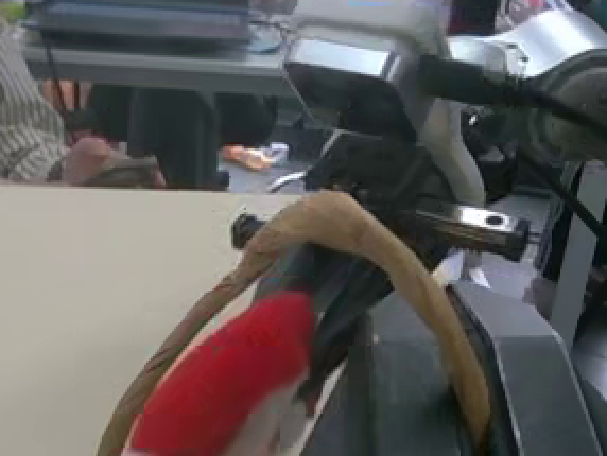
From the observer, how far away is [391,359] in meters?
0.072

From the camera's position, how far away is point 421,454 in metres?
0.063

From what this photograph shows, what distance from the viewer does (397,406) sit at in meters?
0.067

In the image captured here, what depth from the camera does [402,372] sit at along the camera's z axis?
0.071 metres

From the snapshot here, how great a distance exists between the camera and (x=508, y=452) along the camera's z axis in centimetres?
6.4

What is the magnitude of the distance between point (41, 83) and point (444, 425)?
110.0 centimetres

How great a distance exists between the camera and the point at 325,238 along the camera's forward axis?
0.275 feet

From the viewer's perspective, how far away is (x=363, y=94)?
0.844 feet

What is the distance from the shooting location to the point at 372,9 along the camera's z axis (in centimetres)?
26.1

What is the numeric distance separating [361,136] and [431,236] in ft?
0.145

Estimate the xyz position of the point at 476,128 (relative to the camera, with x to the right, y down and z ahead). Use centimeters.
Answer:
(7.5, -4.3, 36.2)

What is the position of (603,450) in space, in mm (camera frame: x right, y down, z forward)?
(24, 18, 64)

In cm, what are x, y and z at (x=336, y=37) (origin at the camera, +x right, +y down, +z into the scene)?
(1.0, -5.8, 25.6)

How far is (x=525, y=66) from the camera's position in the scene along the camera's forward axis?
1.128 ft
